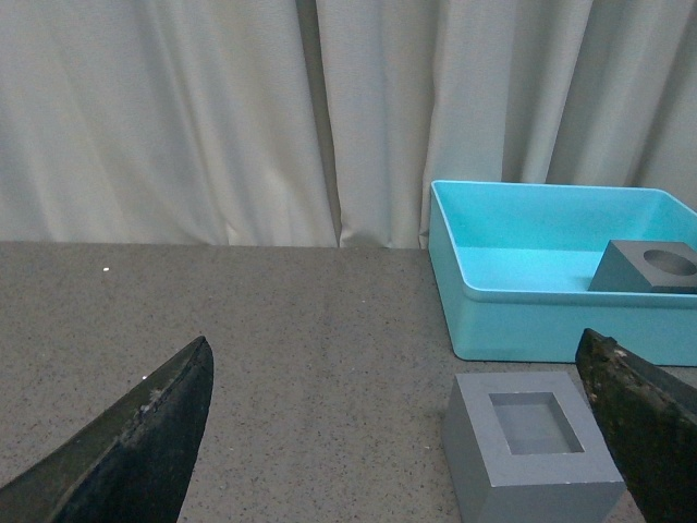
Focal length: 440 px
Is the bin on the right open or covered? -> The bin is open, with no lid on it.
Estimate how far from the lens the point at <141, 142> is. Report lengths in mm. Digits only. -> 546
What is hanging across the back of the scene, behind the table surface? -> A pale grey curtain
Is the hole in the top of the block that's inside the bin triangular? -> No, the hole in that block is round.
Say how far the box at <546, 262> is from the square-recess cube at <534, 448>. Report lengths in mm. Digits only. -> 376
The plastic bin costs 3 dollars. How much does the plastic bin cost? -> 3 dollars
1000 mm: is the box at <546, 262> farther than that from the camera? Write 1 for yes and 0 for no. -> 0
